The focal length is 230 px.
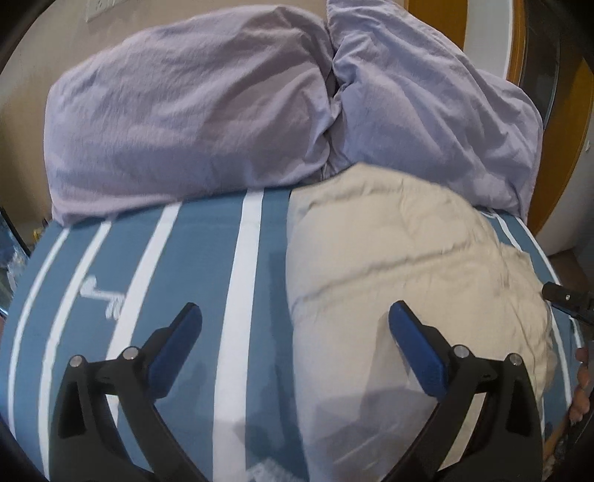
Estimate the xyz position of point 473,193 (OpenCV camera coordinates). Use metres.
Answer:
(0.339, -0.093, 0.334)

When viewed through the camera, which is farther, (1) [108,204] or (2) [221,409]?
(1) [108,204]

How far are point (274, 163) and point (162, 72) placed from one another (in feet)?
0.738

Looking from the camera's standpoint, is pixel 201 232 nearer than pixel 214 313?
No

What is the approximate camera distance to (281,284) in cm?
24.2

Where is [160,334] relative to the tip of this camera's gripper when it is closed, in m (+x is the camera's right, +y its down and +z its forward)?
(-0.055, 0.003, -0.056)

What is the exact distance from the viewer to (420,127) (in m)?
0.276

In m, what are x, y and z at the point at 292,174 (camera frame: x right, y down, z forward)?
(-0.007, -0.106, 0.348)

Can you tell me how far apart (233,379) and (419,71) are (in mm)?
459

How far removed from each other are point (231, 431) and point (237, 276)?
0.163 m

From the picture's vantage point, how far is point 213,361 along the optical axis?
0.587ft

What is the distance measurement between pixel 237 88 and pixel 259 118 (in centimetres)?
5.4

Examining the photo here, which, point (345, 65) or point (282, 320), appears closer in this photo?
point (282, 320)

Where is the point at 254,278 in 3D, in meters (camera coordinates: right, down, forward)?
(-0.046, 0.040, 0.245)

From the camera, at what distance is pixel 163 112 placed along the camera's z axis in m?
0.234

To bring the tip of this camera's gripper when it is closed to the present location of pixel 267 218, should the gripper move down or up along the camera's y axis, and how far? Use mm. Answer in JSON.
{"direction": "up", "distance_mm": 67}

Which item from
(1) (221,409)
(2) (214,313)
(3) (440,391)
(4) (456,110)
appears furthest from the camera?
(4) (456,110)

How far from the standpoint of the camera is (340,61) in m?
0.262

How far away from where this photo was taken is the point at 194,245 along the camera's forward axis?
0.273m

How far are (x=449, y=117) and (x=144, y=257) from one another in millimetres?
488

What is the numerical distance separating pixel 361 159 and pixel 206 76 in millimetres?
261

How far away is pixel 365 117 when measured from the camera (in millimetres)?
287

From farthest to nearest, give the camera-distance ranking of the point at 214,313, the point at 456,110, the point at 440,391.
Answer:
1. the point at 456,110
2. the point at 214,313
3. the point at 440,391

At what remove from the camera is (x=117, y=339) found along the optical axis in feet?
0.568

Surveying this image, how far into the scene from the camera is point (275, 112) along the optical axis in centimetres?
28.0

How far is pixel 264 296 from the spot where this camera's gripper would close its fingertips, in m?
0.109

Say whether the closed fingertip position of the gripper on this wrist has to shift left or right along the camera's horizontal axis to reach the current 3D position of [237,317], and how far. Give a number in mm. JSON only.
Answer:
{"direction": "left", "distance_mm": 58}
